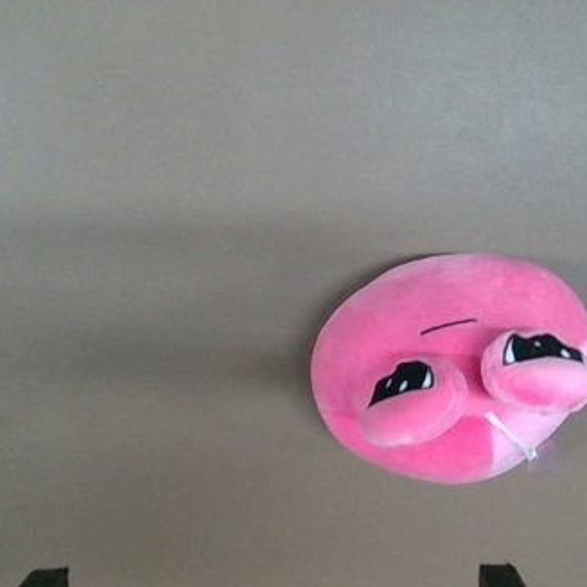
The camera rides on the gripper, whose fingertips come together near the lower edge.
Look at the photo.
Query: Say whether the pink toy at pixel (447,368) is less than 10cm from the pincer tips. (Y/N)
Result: N.
